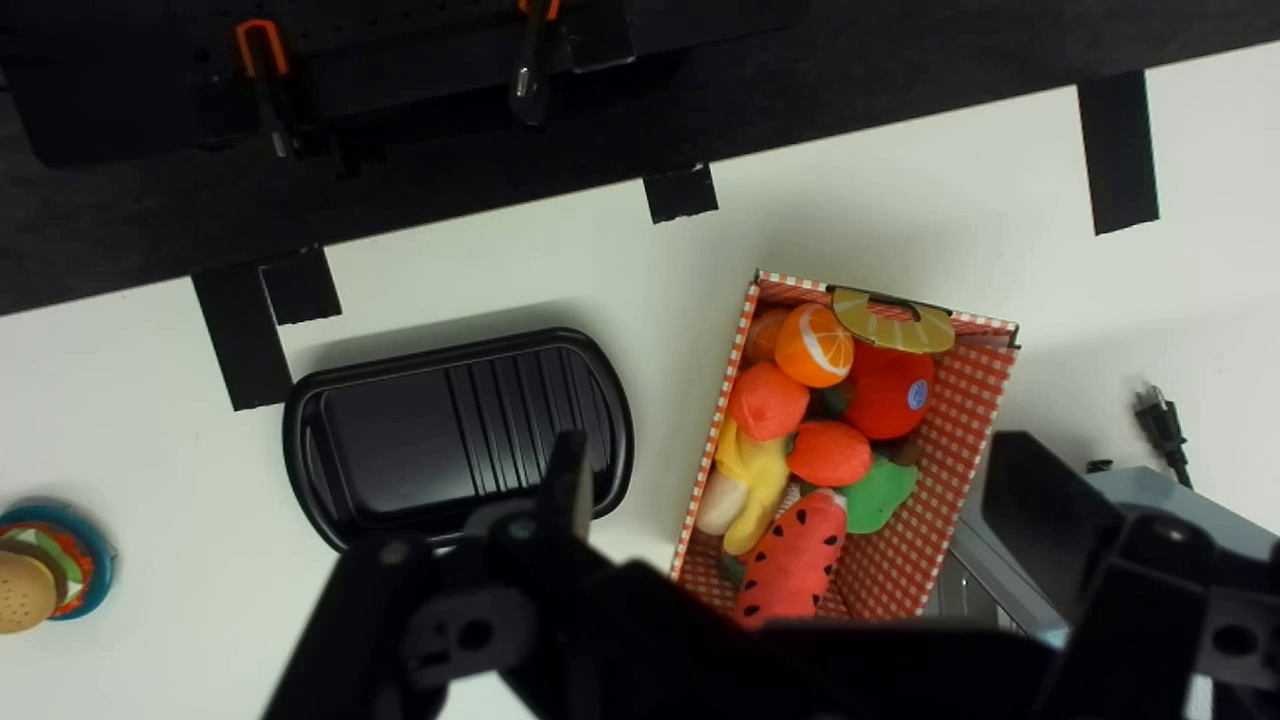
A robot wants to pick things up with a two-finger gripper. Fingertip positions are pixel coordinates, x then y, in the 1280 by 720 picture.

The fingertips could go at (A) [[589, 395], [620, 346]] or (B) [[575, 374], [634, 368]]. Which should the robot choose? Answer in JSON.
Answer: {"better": "B", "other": "off_balance"}

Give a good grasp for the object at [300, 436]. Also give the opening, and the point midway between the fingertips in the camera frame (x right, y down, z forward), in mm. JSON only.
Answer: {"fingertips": [[442, 331], [450, 377]], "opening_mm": 36, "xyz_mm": [-148, -6, 553]}

